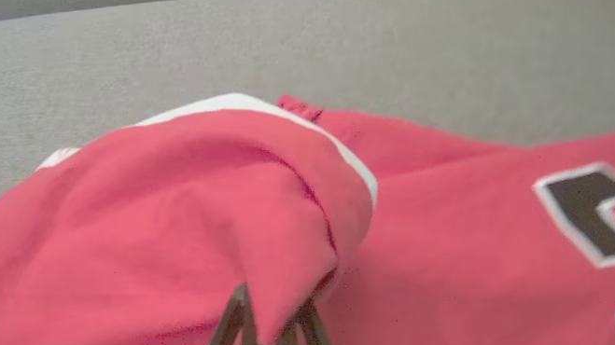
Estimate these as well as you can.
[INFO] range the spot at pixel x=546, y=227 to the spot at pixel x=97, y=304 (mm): 172
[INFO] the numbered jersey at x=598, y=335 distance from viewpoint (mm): 166
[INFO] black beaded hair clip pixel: not in this picture
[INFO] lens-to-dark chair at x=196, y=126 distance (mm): dark chair not found
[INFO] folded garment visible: Y
